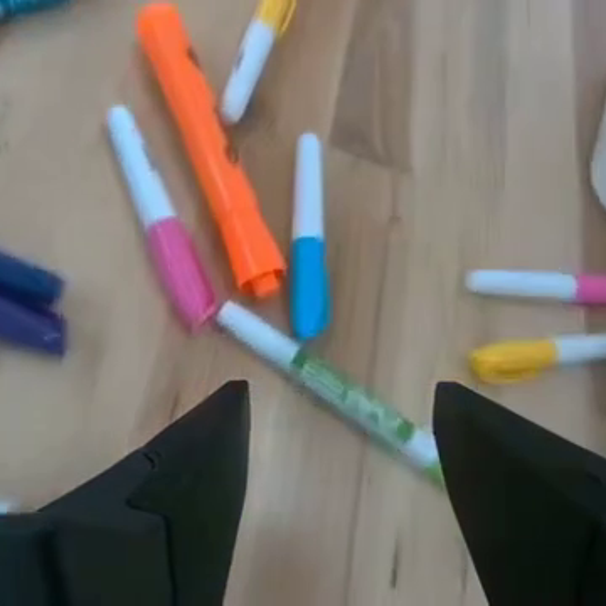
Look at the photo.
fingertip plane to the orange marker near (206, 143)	109 millimeters
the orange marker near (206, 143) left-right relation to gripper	left
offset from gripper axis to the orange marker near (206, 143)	left: 42 millimeters, up: 42 millimeters
